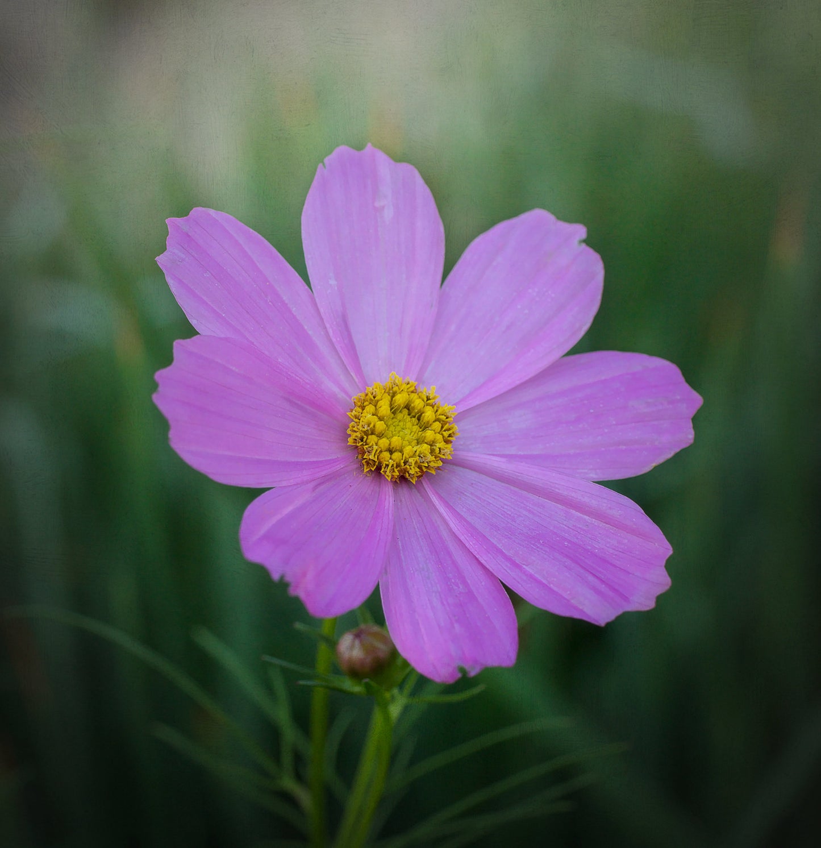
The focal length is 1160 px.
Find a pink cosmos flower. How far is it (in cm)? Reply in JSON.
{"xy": [409, 439], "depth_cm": 16.1}
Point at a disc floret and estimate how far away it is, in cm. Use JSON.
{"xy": [401, 429], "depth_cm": 16.2}
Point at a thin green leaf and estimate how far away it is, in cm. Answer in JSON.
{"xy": [158, 667], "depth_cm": 19.3}
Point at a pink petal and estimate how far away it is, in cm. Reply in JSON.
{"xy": [554, 537], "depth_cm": 15.5}
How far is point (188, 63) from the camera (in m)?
0.185
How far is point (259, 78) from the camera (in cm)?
18.8
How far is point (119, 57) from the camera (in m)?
0.183
